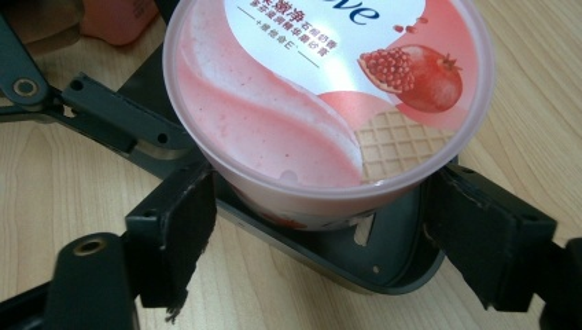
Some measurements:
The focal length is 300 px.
### How far is the spot at pixel (x=540, y=117) from where the picture was taken, in centimeters? Number only.
19.7

### How far away does the spot at pixel (x=323, y=261) sit from the point where this was shot, in centimeters? Number only.
12.6

### What's the depth to the spot at pixel (x=209, y=310), in centimeters? Number only.
15.6

### Estimate depth: the spot at pixel (x=52, y=234). (in centimeters) Number only.
17.4

